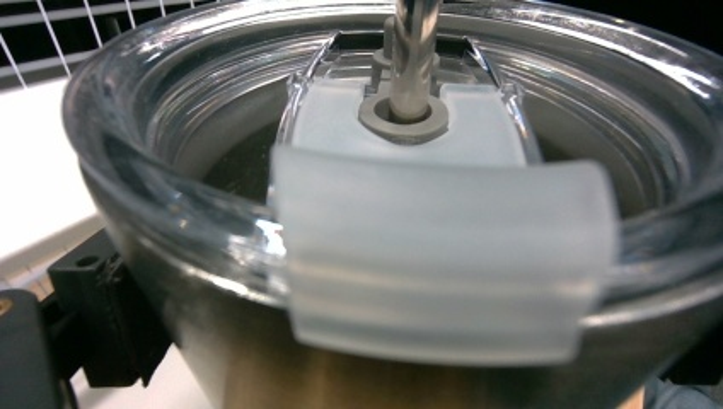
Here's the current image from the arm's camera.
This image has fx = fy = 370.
the surface at (x=159, y=389) camera range: 27.2 centimetres
